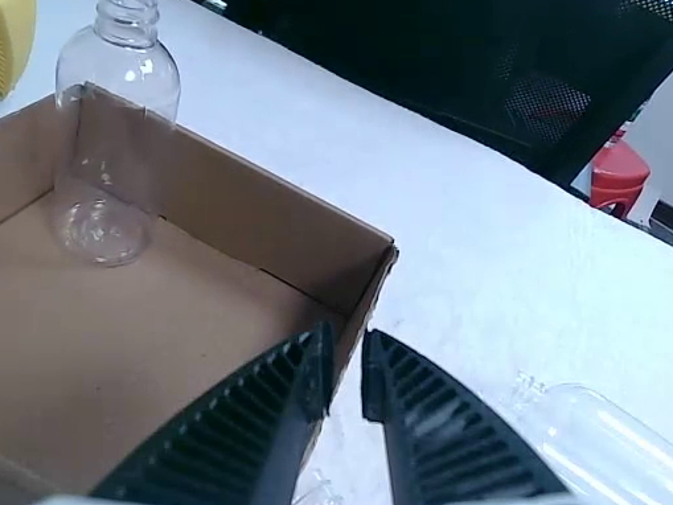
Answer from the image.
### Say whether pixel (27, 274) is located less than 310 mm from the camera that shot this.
Yes

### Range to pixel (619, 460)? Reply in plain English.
Pixel (619, 460) sits 278 mm from the camera.

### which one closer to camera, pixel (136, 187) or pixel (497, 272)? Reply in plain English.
Comparing pixel (136, 187) and pixel (497, 272), the smaller distance from the camera belongs to pixel (136, 187).

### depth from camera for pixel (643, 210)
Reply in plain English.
Pixel (643, 210) lies at roughly 1207 mm from the camera.

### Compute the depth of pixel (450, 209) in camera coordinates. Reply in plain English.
The camera depth at pixel (450, 209) is 382 mm.

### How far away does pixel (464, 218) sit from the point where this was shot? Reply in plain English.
From where the picture was taken, pixel (464, 218) is about 380 mm away.

